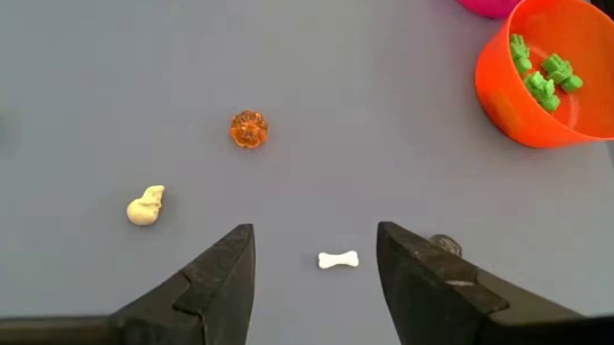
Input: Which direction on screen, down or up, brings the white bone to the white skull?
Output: up
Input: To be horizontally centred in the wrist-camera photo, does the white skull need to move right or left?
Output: right
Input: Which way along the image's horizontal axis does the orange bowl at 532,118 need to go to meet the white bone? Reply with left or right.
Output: left
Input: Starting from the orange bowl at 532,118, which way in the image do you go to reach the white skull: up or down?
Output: down
